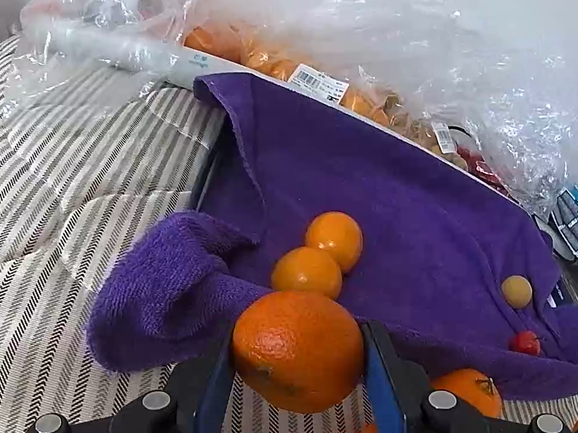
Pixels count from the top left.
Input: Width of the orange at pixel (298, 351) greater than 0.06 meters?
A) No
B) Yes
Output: A) No
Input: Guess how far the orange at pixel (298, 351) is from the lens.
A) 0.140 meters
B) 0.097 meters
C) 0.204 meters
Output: B) 0.097 meters
